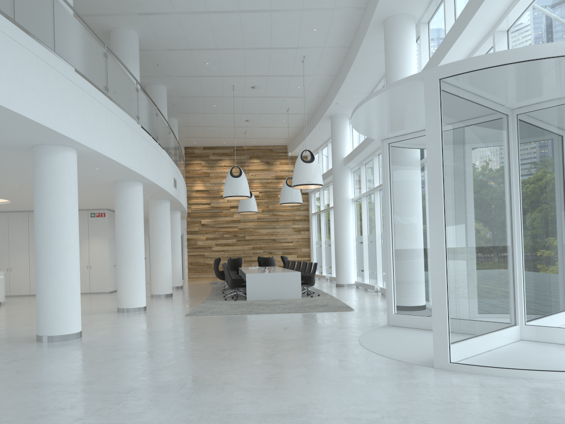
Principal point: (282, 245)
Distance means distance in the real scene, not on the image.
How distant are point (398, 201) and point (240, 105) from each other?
11.3 meters

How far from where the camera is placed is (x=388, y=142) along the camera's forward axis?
26.7ft

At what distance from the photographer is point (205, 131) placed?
2138cm

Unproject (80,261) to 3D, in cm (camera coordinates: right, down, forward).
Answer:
(-736, 56, 1785)

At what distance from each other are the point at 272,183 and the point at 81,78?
1712 centimetres

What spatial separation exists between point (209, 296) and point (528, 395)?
11.8 meters

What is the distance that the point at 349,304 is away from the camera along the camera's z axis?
1167 cm

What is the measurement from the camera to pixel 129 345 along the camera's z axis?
23.5ft

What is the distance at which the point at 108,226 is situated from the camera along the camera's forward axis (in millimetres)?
18042

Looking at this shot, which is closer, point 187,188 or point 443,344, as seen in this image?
point 443,344

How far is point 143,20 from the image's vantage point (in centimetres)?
1123

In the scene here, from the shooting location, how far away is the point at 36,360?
6294 millimetres

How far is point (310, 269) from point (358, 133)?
19.3 feet

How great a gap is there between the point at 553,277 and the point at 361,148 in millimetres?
10873

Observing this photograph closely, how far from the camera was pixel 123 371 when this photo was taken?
5527 mm

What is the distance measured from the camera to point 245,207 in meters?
21.3

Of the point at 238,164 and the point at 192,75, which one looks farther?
the point at 238,164

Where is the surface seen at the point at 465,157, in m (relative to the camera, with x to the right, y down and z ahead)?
(1.87, -0.90, 4.99)

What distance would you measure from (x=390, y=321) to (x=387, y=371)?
3.08 metres

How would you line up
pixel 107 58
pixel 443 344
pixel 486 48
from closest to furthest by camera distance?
pixel 443 344 < pixel 486 48 < pixel 107 58

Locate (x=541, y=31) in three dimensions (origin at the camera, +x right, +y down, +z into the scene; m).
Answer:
(3.02, -2.50, 5.71)

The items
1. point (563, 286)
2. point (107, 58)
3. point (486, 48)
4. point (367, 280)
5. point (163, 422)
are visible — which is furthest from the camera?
point (367, 280)
